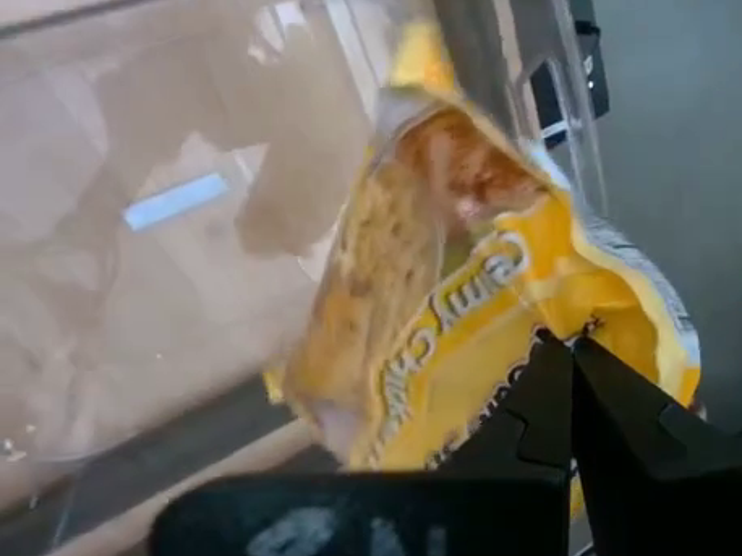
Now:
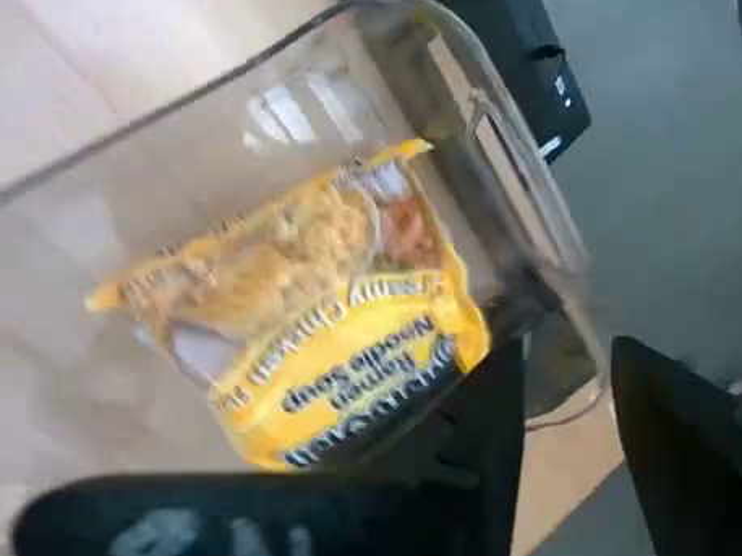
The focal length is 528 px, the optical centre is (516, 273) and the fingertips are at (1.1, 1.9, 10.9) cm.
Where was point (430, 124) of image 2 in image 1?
[473, 65]
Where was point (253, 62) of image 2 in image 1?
out of view
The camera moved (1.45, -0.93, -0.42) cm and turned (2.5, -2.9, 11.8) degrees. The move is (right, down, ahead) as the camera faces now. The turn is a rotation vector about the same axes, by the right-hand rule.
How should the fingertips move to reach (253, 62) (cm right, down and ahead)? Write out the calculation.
Match in image 1: out of view, so can't triangulate
Depth by eye ≈ 21.5 cm
Right of the camera = (x - centre x) × depth / focal length = (253 - 516) × 21.5 / 528 = -10.7 cm
Down from the camera = (y - centre y) × depth / focal length = (62 - 273) × 21.5 / 528 = -8.6 cm
From the fingertips = (right, down, depth) - fingertips = (-10.7, -8.6, 21.5) - (1.1, 1.9, 10.9) = (-11.8, -10.5, 10.6) cm
Between the fingers? no
